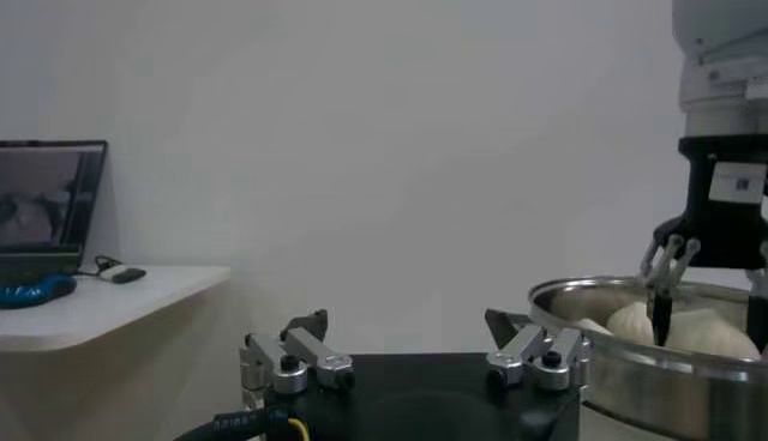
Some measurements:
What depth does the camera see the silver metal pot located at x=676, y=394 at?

About 30.3 centimetres.

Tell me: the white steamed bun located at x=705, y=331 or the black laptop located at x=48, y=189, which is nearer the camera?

The white steamed bun.

